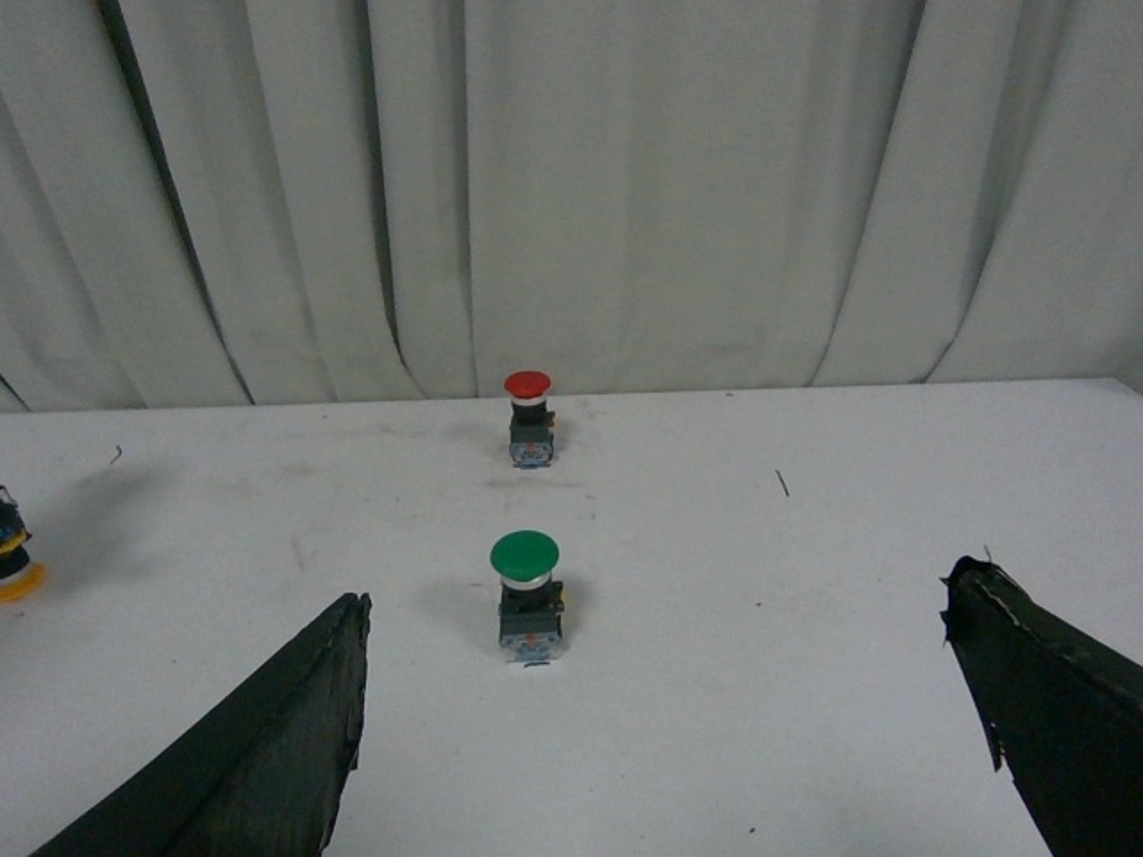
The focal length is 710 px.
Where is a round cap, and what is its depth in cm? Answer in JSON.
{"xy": [525, 557], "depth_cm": 39.2}
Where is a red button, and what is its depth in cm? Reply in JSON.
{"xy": [525, 384], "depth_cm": 58.0}
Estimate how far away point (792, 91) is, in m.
0.538
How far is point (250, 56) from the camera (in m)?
0.528
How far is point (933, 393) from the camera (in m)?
0.699
